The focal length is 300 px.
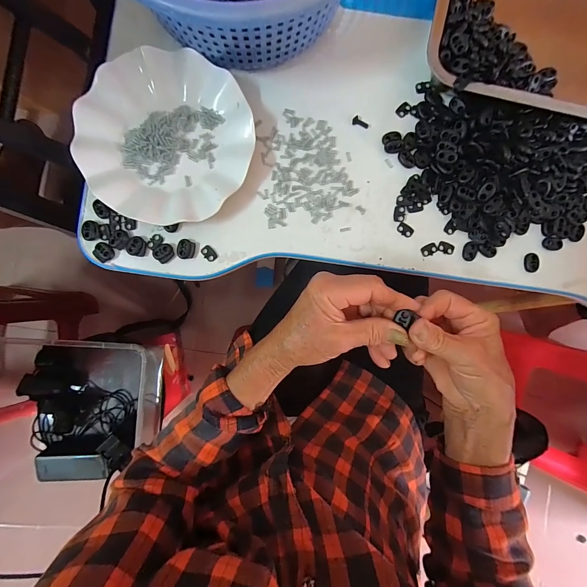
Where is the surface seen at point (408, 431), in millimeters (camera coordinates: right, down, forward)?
(167, 202, 440)

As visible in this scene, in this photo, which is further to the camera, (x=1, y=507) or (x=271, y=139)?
(x=1, y=507)

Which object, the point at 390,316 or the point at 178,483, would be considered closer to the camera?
the point at 390,316

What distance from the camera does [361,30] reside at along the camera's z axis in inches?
14.07

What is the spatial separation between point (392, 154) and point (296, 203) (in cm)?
12.5

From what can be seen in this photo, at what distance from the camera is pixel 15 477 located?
74.6cm

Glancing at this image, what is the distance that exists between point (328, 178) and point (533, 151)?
21.8 centimetres

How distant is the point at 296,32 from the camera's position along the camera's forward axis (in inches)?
11.76

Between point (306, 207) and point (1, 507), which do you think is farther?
point (1, 507)

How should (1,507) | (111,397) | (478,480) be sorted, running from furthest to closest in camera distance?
(1,507) > (111,397) > (478,480)

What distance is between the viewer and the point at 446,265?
0.35 m

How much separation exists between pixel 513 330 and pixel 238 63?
1094 mm

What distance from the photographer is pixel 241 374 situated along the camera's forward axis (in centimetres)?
29.7

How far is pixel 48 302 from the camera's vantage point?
862 millimetres

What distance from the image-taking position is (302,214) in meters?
0.34

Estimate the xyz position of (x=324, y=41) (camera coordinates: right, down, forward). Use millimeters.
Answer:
(37, -299, 358)

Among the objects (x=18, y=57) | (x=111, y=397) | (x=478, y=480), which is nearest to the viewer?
(x=478, y=480)

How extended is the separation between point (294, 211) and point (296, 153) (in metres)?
0.07

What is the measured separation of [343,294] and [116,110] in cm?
32.3

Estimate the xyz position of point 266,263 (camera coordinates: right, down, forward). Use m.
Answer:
(-0.088, -0.099, 0.989)

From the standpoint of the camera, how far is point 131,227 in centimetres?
33.9

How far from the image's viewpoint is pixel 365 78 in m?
0.36

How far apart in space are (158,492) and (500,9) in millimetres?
657
